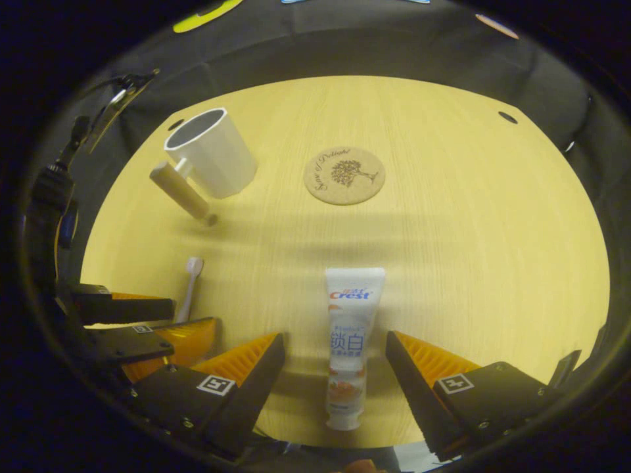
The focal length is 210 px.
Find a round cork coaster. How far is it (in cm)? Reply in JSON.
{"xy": [345, 171], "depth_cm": 22.2}
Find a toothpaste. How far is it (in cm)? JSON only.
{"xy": [353, 283], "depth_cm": 16.2}
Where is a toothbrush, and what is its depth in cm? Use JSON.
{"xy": [196, 261], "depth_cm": 18.3}
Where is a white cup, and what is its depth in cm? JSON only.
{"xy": [208, 150], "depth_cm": 14.6}
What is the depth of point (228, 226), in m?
0.204
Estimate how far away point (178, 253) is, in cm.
19.5
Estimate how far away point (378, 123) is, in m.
0.268
